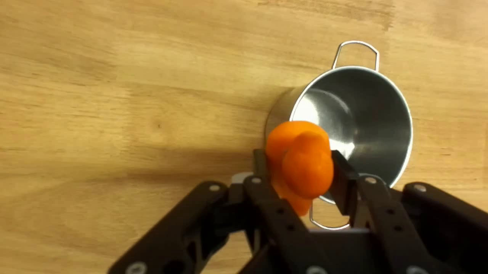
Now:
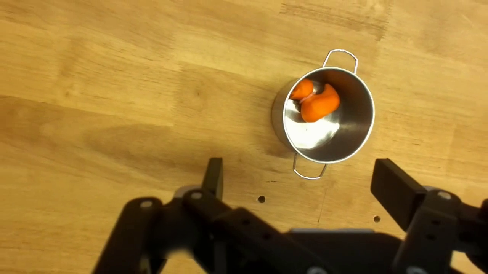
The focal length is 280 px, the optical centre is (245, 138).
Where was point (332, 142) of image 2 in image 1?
hidden
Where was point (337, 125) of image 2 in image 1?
[351, 145]
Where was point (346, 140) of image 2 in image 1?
[372, 164]
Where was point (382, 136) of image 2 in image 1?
hidden
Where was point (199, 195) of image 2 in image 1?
on the gripper
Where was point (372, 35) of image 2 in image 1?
[378, 24]
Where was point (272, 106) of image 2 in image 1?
[263, 130]
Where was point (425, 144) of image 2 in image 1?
[456, 153]
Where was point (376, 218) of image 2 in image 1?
hidden
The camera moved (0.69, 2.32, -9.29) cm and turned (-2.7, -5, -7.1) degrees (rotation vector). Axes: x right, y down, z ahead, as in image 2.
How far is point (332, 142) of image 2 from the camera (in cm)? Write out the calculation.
Match in image 1: hidden, so can't triangulate
Estimated depth ≈ 33.8 cm
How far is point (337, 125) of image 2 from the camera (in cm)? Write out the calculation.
Match in image 1: (351, 145)
Lens distortion: small
With the camera's turn undone = (351, 145) rotated by (2.7, 5, 7.1) degrees = (379, 147)
Disparity in x = 379 − 337 = 42 px
Pixels from centre = 379 − 245 = 134 px
Depth = (focal length × move right − pixels from centre × move ahead) ÷ disparity = (280 × 0.69 − 134 × (-9.29)) ÷ 42 = (193.2 − (-1244.86)) ÷ 42 = 1438.06 ÷ 42 = 34.2 cm
